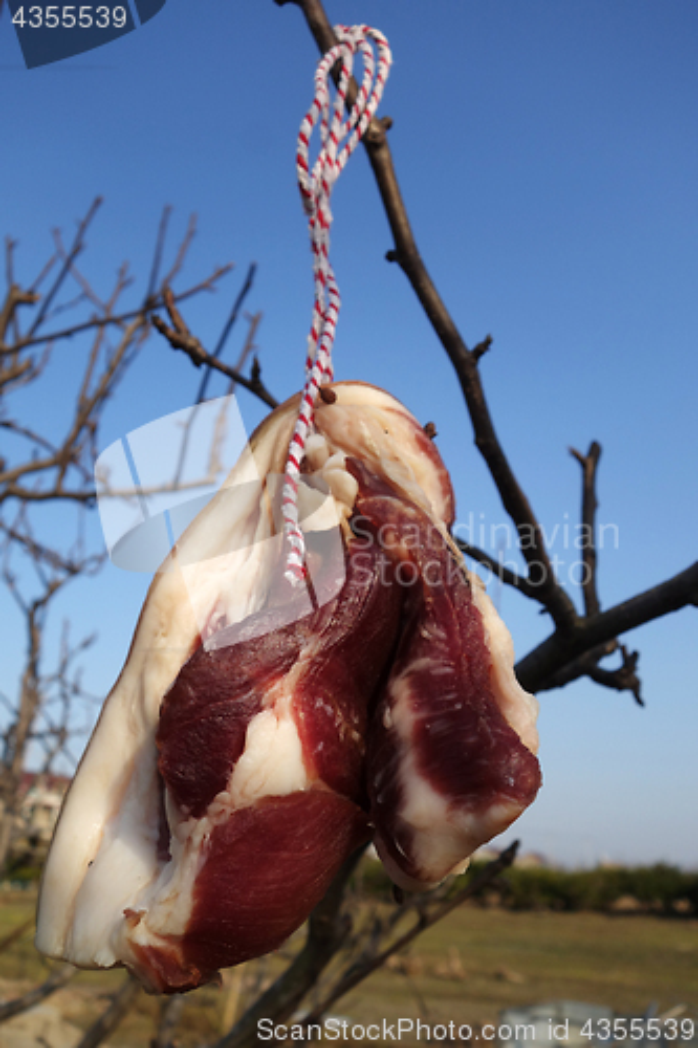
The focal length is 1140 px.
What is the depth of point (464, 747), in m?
0.42
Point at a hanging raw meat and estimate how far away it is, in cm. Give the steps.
Pixel: (290, 711)
Edge pixels: (135, 971), (441, 464)
Size in the image = √((441 − 135)² + (971 − 464)²) = 592 px
Actual size ≈ 23.0 cm
Depth = focal length × actual size ÷ size in the image = 1140 × 23.0 ÷ 592 = 44.3 cm
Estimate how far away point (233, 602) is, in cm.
47.2
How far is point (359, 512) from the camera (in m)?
0.46
